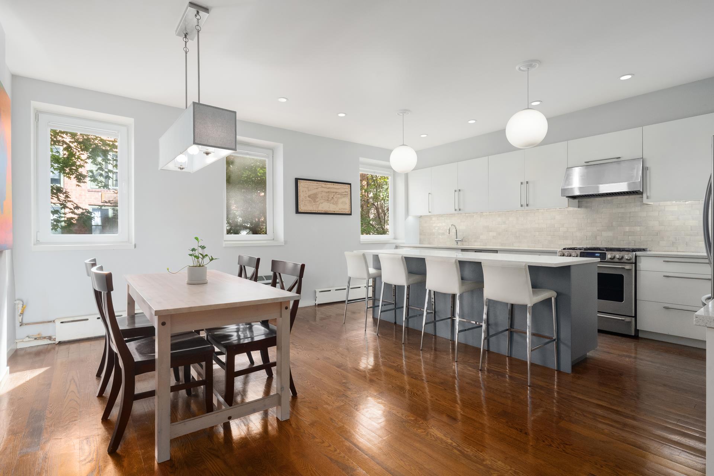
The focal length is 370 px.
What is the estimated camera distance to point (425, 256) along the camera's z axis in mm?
3654

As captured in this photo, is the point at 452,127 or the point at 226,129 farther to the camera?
the point at 452,127

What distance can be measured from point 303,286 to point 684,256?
14.6ft

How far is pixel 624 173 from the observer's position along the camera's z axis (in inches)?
161

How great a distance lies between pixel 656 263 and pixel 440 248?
278 centimetres

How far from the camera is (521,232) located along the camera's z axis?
17.9ft

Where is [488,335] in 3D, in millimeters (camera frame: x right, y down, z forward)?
(1150, 854, 3191)

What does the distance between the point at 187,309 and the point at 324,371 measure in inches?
58.6

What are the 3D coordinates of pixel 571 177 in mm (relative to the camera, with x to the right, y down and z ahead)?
(2641, -741, 4516)

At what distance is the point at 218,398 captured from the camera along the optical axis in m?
2.11

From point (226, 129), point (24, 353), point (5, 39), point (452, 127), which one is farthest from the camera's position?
point (452, 127)

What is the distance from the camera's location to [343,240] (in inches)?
237

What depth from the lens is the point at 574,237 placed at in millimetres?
4832

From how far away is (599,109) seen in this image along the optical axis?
4.49 meters

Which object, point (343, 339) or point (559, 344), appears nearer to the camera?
point (559, 344)

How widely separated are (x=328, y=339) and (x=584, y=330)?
2339mm

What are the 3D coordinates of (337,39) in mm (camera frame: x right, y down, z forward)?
(-160, -1588, 2936)

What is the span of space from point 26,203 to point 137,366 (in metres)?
2.83

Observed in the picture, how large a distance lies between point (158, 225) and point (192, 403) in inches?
100

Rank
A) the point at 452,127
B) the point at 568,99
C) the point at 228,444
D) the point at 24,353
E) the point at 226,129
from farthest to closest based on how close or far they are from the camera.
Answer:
the point at 452,127, the point at 568,99, the point at 24,353, the point at 226,129, the point at 228,444

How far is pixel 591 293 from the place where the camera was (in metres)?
3.19

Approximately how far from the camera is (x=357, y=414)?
2230 mm
